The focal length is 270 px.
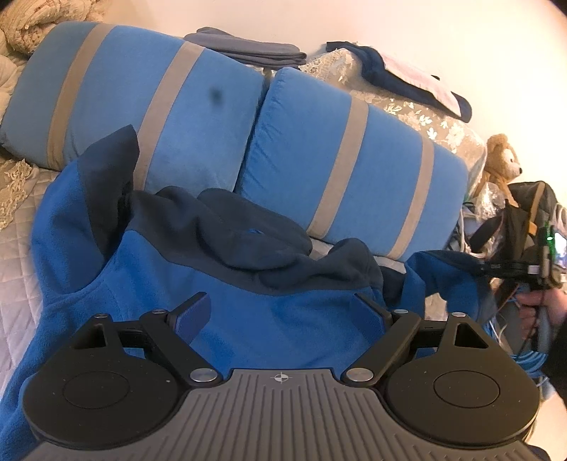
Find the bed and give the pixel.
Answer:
[18,283]

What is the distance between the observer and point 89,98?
33.5cm

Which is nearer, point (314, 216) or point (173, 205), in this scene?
point (173, 205)

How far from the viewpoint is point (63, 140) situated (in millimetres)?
342

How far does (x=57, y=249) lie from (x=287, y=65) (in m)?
0.579

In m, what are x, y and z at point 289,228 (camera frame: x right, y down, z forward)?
(0.015, -0.017, 0.440)

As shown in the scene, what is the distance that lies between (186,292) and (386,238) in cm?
46.4

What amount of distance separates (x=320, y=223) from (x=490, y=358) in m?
0.495

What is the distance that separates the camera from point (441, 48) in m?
0.633

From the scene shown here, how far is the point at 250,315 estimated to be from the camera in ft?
1.039

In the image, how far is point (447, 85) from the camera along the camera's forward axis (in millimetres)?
712

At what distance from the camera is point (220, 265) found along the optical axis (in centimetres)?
35.8

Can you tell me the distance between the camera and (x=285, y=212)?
0.524 m

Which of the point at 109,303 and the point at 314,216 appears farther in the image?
the point at 314,216

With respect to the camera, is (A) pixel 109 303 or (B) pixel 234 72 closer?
(A) pixel 109 303

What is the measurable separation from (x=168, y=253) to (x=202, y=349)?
0.442 feet

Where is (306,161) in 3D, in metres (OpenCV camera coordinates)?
(0.051, -0.148, 0.498)

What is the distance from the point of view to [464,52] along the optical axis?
630 millimetres
